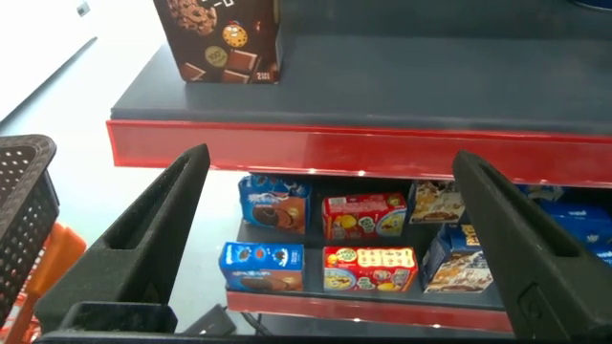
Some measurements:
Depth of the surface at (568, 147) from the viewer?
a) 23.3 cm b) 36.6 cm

a)

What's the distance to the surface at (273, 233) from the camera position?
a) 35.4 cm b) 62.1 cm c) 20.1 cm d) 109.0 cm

b)

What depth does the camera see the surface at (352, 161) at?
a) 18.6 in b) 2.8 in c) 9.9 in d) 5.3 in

c)

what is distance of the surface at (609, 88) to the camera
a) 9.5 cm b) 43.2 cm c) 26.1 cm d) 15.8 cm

c)

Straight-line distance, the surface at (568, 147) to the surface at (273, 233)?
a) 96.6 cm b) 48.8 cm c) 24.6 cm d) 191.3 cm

b)

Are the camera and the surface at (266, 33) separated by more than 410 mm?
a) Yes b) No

b)

